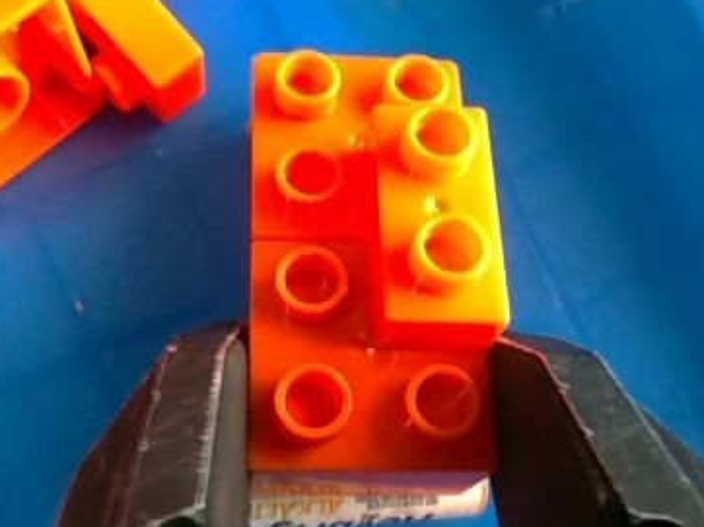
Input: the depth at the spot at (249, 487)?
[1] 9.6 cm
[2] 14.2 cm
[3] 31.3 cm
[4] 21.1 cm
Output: [1] 9.6 cm
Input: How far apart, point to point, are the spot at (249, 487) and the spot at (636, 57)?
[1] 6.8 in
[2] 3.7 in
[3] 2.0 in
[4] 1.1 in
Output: [2] 3.7 in
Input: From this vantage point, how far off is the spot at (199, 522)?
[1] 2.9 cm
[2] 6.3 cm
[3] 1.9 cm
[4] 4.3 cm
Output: [2] 6.3 cm
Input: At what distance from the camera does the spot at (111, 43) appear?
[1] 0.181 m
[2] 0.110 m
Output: [2] 0.110 m
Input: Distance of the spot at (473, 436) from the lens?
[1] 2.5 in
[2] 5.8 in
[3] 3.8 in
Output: [3] 3.8 in
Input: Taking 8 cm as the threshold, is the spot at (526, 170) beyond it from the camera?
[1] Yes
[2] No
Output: [1] Yes
